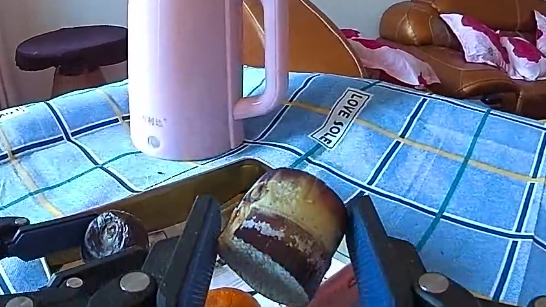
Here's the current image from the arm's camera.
Reading the picture downward from its upper edge, which comes last, the pink kettle or the purple-brown fruit at pixel (280, 240)? Answer: The purple-brown fruit
If the camera's view of one object were obstructed by the other after lining them up, which would be doing the obstructing, the pink kettle or the dark round fruit at pixel (115, 231)? Answer: The dark round fruit
To avoid crossing, the arm entering from the image's right edge should take which object, the pink kettle or the purple-brown fruit at pixel (280, 240)? Answer: The purple-brown fruit
Suppose someone exchanges the positions of the pink kettle and the purple-brown fruit at pixel (280, 240); where would the purple-brown fruit at pixel (280, 240) sit relative to the pink kettle in the photo, left or right? Answer: Left
Suppose a leash fixed at the camera lets a toy go as far as the purple-brown fruit at pixel (280, 240) at most. Could the toy get to the pink kettle? Answer: No
